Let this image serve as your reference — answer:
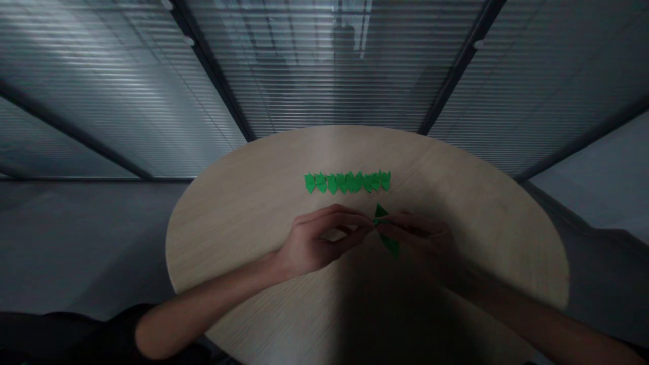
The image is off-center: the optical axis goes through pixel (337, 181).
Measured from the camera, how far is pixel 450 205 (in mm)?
364

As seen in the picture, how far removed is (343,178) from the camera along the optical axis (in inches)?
15.84

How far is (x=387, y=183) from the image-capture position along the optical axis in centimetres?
41.2

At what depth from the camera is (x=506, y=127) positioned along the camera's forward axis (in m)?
0.957

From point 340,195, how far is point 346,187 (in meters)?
0.034

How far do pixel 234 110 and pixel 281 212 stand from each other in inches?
36.90

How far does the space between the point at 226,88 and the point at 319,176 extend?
91.6 centimetres

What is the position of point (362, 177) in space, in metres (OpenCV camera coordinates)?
(0.065, -0.015, 0.405)

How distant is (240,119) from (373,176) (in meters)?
0.980

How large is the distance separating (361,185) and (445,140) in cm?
98.9

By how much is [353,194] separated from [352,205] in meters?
0.040

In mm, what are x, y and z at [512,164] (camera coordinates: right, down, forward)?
(1245, -171, 1126)

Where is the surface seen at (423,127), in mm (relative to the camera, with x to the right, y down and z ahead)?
(536, -454, 990)

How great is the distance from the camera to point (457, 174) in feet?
1.471

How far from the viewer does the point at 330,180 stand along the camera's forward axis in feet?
1.312

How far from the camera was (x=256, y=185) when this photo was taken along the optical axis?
394mm

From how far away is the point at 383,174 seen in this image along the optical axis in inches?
16.06

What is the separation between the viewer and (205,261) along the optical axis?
0.254 metres
